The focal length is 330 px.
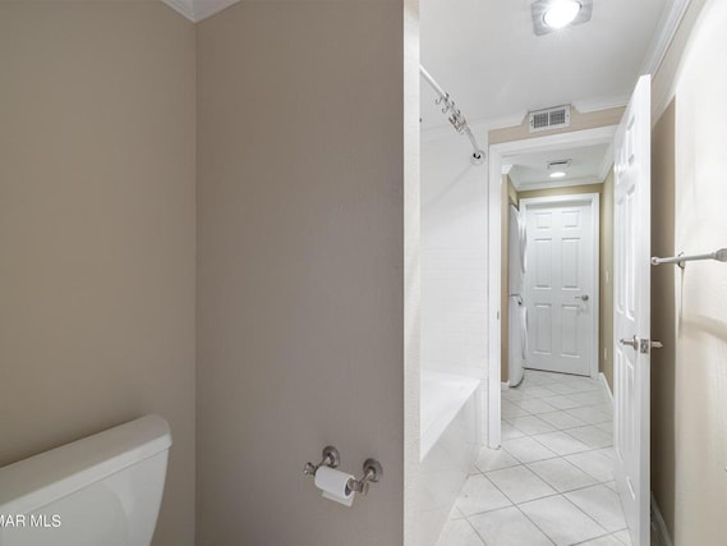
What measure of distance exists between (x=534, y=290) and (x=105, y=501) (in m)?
4.51

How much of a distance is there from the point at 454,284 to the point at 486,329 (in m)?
0.40

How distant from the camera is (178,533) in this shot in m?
1.28

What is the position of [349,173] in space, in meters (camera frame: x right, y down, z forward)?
(-0.04, -0.29, 0.99)

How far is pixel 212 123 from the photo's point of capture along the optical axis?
1.30 metres

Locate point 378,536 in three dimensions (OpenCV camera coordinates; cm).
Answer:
(5, 74, 94)

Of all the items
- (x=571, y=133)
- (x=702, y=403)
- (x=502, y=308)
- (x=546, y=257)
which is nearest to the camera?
(x=702, y=403)

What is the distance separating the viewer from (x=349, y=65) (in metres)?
0.99

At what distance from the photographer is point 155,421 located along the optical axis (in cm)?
110

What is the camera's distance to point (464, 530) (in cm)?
165

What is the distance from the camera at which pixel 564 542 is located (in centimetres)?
155

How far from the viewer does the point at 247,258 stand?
1.21 meters

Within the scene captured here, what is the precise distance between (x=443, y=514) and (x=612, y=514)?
0.91m

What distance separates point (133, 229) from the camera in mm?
1153

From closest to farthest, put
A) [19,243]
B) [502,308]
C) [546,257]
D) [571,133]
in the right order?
[19,243]
[571,133]
[502,308]
[546,257]

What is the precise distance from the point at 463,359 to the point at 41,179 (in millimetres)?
2379

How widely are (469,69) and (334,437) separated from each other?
192 cm

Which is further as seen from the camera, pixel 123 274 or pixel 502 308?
pixel 502 308

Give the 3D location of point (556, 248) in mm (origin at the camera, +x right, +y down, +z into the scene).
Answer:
(2458, -310, 4115)

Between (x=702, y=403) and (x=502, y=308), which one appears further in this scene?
(x=502, y=308)

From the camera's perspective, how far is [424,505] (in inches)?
57.3

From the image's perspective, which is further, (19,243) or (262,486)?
(262,486)

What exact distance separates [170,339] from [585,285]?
4.33 m
